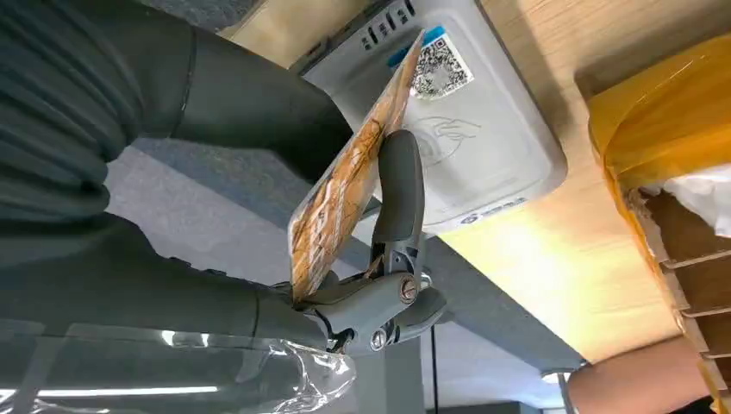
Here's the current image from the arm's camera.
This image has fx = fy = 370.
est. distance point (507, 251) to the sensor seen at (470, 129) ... 16.0 cm
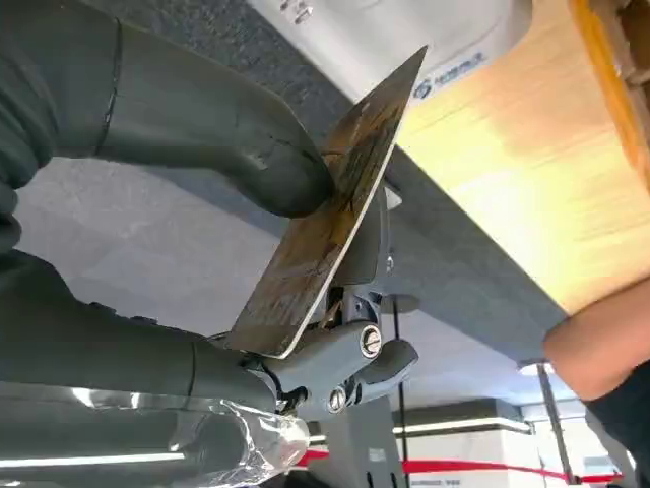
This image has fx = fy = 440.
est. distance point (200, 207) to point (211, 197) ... 8.8 cm
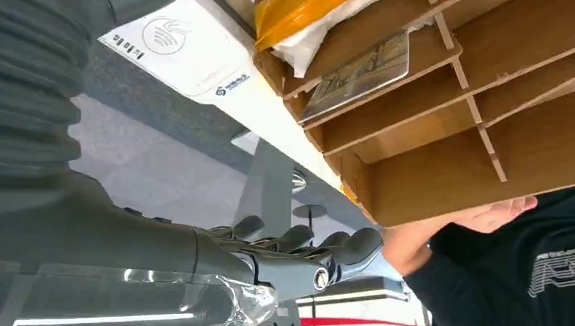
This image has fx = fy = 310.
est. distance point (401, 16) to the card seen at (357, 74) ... 4.4 cm
